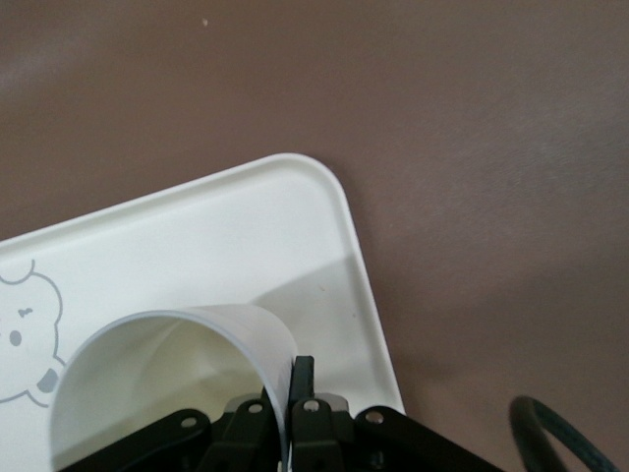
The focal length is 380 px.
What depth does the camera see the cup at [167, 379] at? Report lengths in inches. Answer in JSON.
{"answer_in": 7.0}
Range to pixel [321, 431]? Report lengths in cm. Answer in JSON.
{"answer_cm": 10.3}
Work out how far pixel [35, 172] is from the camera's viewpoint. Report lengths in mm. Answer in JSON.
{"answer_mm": 238}
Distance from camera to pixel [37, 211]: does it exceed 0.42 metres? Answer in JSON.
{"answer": false}
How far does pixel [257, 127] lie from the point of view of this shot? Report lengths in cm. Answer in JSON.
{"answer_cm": 21.9}
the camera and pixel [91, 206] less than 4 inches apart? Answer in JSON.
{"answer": false}
